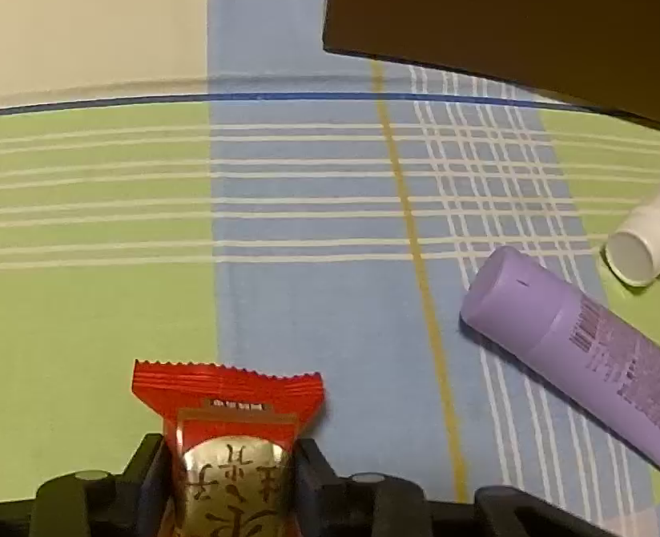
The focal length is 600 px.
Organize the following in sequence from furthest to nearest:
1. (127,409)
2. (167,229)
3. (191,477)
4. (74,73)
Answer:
(74,73) > (167,229) > (127,409) > (191,477)

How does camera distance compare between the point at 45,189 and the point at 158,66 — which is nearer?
the point at 45,189

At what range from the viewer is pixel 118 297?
0.184m

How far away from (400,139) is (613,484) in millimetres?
150

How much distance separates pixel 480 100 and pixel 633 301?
10.6 cm

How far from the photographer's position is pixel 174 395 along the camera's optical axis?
5.57 inches

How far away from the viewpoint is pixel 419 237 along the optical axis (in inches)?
8.35

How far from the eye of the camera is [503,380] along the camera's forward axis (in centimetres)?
19.0

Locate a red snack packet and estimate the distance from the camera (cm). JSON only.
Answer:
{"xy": [230, 480], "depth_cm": 12.9}

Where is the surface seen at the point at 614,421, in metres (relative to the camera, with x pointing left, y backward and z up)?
(-0.096, -0.178, -0.048)

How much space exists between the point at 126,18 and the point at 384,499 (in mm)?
234

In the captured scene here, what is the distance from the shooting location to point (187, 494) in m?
0.127

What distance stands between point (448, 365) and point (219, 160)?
0.355 ft

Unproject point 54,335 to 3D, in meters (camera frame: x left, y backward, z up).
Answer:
(0.087, -0.174, -0.021)

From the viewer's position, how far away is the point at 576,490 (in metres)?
0.176

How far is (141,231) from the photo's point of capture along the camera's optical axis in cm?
19.6

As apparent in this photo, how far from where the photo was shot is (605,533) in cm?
7.9

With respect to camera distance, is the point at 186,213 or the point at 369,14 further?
the point at 369,14
